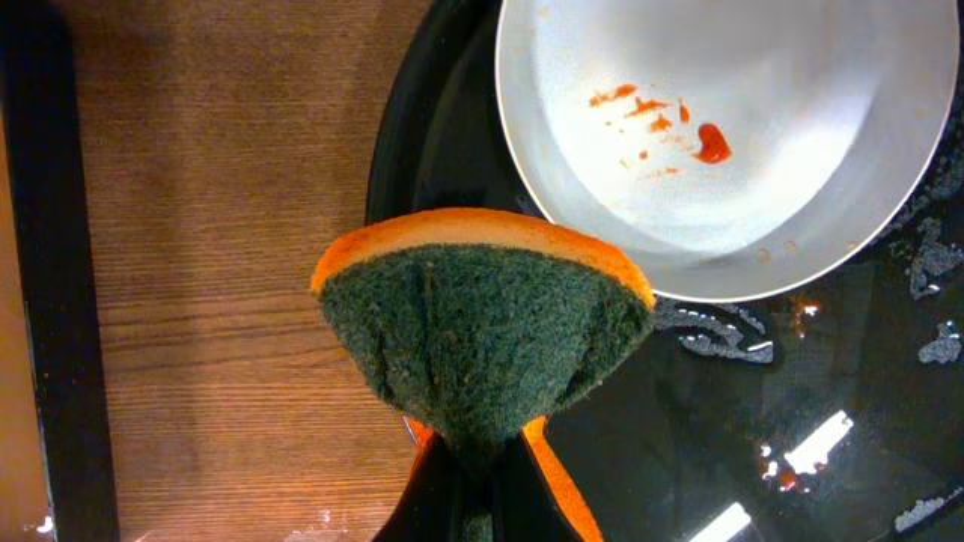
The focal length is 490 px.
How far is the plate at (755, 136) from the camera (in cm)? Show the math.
True size ~ 18.5 cm
Edge pixels: (509, 151), (934, 151)
Apparent size = 934 - 509 = 425 px
Depth = focal length * true size / apparent size = 490 * 18.5 / 425 = 21.3 cm
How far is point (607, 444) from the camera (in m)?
0.23
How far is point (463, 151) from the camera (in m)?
0.21
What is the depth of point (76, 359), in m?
0.20
